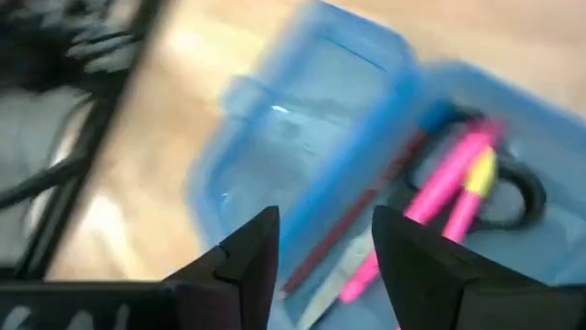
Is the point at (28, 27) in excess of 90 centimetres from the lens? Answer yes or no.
No.

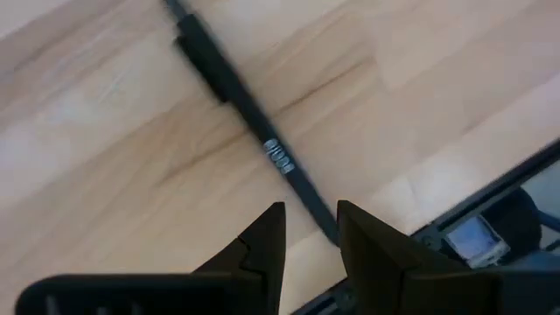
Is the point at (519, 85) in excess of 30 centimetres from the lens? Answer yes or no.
No.

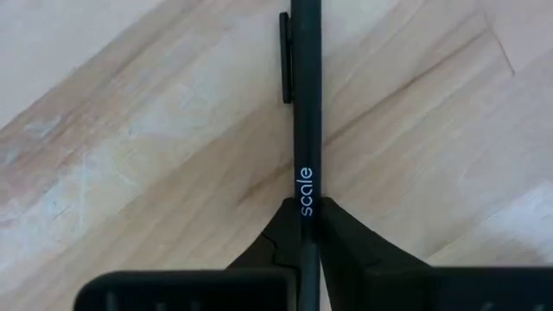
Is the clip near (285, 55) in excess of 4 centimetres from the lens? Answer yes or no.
Yes.

